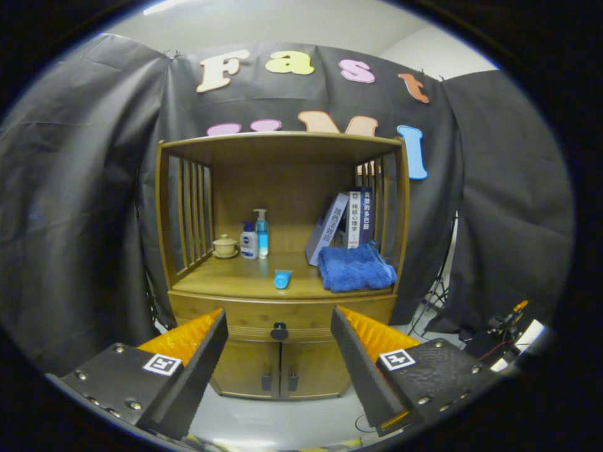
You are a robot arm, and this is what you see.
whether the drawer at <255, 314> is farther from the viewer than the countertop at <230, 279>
No.
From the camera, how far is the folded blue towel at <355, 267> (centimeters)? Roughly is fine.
44 centimeters.
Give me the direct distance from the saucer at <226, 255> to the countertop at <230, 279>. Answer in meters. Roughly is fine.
0.18 meters.
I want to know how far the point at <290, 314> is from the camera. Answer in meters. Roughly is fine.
0.40 meters.
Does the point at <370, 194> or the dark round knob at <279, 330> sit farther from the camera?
The point at <370, 194>.
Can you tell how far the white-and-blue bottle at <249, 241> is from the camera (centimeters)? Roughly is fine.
65 centimeters.
